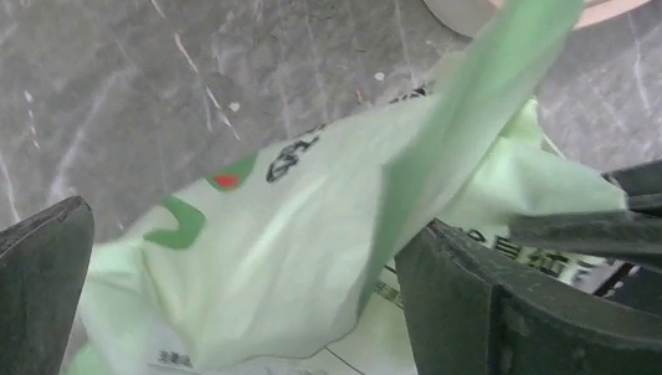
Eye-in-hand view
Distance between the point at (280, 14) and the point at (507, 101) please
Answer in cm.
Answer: about 27.9 cm
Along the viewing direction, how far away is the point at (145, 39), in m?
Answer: about 0.335 m
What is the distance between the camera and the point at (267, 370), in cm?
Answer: about 18.7 cm
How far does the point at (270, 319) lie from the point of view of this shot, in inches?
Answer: about 5.6 in
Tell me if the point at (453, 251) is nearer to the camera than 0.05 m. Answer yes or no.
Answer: no
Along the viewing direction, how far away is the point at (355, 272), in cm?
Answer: about 13.4 cm
